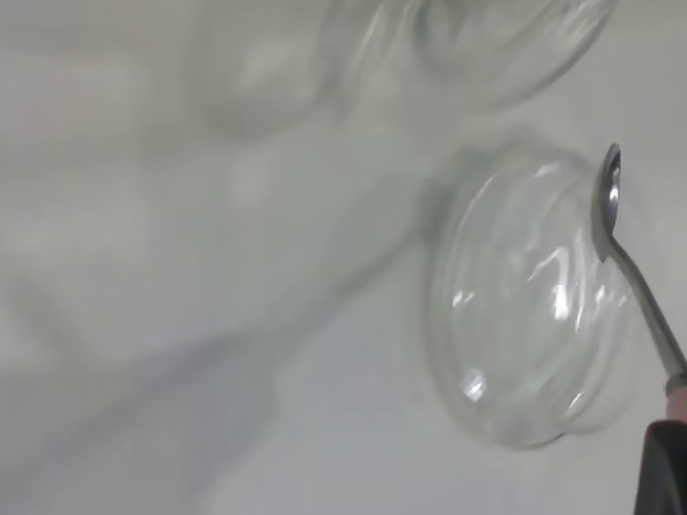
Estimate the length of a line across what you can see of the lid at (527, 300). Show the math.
True span ~ 9.6 cm
Endpoints: (519, 142), (535, 444)
Span in the image = sqrt((535 - 519)**2 + (444 - 142)**2) = 302 px
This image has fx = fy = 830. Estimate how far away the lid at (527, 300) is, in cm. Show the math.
Depth = focal length * true span / span in the image = 830 * 9.6 / 302 = 26.4 cm
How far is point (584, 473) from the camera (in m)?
0.288
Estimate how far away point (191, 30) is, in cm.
16.8
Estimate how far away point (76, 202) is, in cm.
15.4
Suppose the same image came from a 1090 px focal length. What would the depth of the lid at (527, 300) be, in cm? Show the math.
Depth = focal length * true span / span in the image = 1090 * 9.6 / 302 = 34.6 cm
